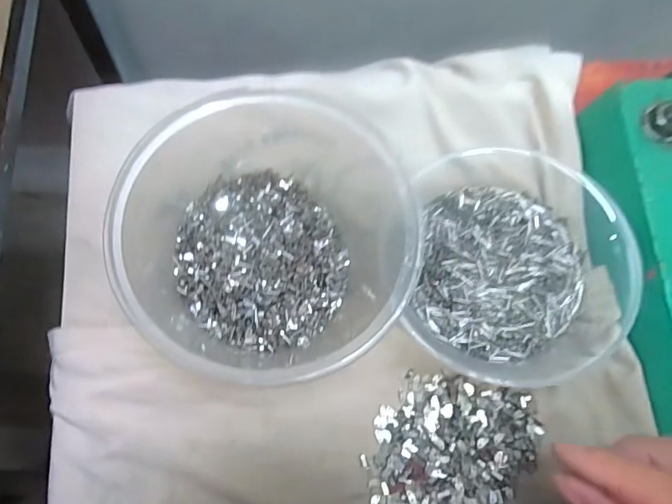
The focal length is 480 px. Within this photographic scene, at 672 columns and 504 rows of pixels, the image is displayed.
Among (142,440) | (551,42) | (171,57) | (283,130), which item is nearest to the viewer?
(142,440)

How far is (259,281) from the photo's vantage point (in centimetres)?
26.8

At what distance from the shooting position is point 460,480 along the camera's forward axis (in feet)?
0.856

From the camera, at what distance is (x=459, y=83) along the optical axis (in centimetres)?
33.0

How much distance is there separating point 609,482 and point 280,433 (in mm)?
146

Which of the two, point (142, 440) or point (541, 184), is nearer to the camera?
point (142, 440)

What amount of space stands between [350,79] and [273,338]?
183 mm

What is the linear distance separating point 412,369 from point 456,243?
0.074 m

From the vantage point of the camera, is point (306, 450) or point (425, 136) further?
point (425, 136)

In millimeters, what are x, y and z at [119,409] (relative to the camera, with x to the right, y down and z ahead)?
(-120, 87, 245)

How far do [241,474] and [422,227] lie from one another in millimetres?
169

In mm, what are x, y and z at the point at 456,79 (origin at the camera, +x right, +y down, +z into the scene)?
(73, -110, 334)

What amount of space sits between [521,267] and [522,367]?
54 millimetres

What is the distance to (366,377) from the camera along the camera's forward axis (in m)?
0.273

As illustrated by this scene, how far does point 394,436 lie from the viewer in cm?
26.6

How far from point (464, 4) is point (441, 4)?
0.024 meters

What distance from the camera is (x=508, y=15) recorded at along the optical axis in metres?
0.576

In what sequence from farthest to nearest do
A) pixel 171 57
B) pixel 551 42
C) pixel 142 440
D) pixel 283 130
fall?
pixel 551 42
pixel 171 57
pixel 283 130
pixel 142 440

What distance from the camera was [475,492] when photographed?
0.862 feet

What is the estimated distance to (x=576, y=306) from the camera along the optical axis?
27.8cm

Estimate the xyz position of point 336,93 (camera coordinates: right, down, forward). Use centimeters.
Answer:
(-0.3, -10.4, 32.6)

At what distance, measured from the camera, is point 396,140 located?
324 millimetres

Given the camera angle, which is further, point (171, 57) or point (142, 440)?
point (171, 57)
